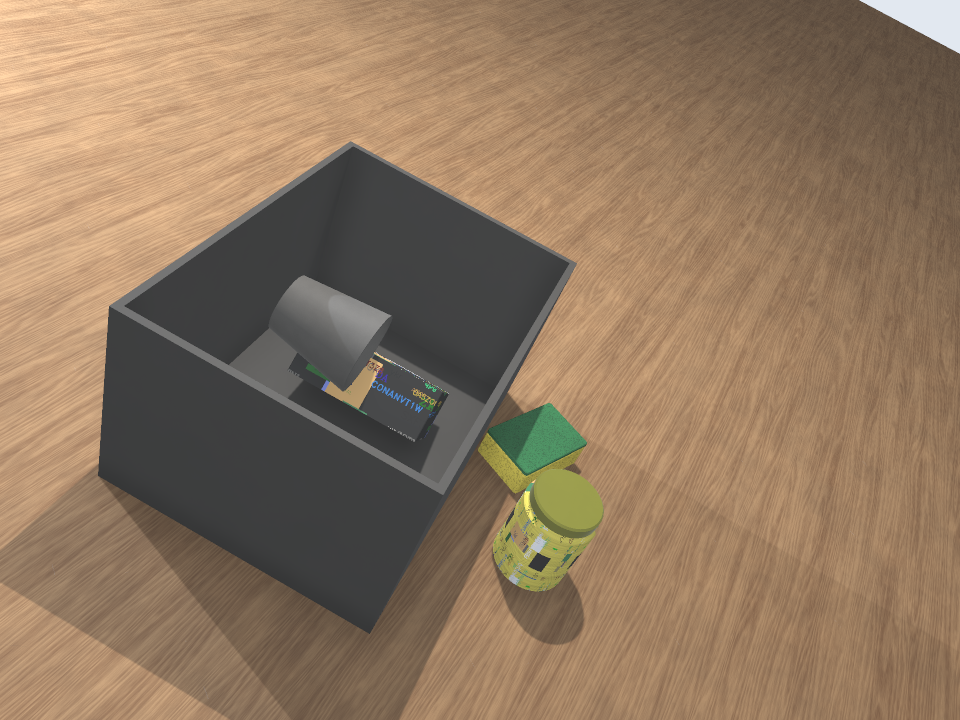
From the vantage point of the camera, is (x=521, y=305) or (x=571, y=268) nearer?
(x=571, y=268)

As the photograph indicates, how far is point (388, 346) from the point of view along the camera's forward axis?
1.04 metres

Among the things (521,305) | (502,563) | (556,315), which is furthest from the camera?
(556,315)

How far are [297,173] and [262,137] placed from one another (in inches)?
3.96

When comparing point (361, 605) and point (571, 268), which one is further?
point (571, 268)

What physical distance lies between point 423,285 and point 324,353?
0.26 metres

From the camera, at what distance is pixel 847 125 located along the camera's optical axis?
250.0 cm

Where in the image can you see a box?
[383,394]

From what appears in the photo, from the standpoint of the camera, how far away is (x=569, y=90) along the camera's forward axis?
1897 mm

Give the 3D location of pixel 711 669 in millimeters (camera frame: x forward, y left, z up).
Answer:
(856, -247, -330)

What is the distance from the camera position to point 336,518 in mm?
672

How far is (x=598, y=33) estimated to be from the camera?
2285 millimetres

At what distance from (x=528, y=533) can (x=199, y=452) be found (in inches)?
12.66

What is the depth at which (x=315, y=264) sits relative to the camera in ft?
3.36

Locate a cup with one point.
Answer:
(329, 329)

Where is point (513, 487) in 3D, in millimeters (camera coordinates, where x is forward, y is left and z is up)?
(931, -39, -148)

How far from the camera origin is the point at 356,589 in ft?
2.35

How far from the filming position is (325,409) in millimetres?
923

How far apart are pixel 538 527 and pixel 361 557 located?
186 mm
